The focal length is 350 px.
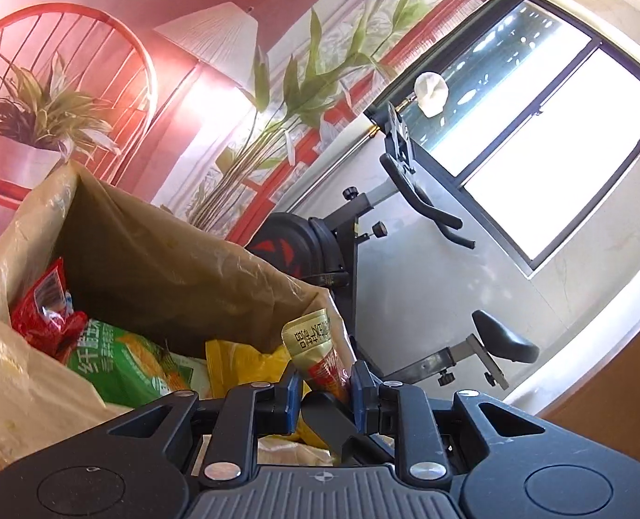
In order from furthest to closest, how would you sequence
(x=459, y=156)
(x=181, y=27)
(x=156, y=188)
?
(x=459, y=156), (x=156, y=188), (x=181, y=27)

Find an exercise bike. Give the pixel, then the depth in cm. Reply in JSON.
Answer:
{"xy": [331, 245], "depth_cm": 117.6}

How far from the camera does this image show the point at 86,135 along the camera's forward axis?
490mm

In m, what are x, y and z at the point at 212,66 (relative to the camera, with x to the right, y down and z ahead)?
(-0.199, -0.363, 0.552)

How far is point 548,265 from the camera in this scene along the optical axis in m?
1.12

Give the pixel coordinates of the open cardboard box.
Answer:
(155, 261)

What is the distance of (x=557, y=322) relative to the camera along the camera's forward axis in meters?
1.08

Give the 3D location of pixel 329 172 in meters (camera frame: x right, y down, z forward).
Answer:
(0.041, -0.382, 1.491)

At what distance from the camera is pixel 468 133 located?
1397 millimetres

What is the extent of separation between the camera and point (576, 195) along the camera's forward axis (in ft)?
3.64

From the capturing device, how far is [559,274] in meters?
1.10

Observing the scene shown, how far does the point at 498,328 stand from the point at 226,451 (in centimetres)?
93.4

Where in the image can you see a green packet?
[122,368]

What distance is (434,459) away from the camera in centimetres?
5.9

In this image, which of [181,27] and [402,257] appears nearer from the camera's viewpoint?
[181,27]

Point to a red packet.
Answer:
[45, 312]

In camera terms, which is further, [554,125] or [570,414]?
[554,125]

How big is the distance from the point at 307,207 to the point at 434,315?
0.69 m

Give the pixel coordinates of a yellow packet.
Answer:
(239,361)

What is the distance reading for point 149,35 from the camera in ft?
1.41

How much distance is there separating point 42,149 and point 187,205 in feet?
1.29

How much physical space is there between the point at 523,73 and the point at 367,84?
1027 mm

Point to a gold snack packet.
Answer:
(316, 350)
